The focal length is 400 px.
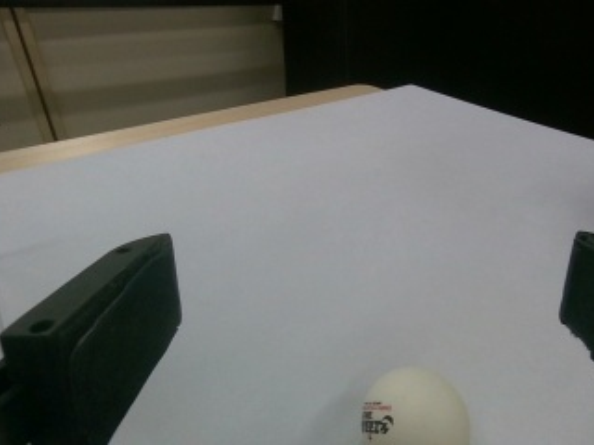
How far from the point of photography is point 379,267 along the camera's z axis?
25.7 centimetres

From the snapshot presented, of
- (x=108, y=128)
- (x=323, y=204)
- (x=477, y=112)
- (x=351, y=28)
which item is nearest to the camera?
(x=323, y=204)

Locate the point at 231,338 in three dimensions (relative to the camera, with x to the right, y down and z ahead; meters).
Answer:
(-0.033, 0.059, 0.208)

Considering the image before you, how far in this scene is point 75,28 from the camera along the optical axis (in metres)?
1.279

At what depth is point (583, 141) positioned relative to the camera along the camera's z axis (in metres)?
0.449

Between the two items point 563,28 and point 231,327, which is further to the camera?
point 563,28

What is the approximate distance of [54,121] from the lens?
1.348 m

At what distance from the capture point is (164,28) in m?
1.430

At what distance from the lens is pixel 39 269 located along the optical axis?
9.80 inches

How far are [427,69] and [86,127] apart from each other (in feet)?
3.684

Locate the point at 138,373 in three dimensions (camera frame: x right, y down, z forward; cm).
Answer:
(-2.6, 2.5, 7.0)

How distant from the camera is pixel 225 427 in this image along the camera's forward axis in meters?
0.169

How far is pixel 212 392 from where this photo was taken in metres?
0.183

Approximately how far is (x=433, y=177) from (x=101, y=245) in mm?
275

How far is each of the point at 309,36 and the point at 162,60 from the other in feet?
1.752

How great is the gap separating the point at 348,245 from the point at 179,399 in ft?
0.467

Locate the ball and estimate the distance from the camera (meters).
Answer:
(414, 410), 0.135 meters

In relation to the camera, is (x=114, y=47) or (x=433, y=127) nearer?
(x=433, y=127)
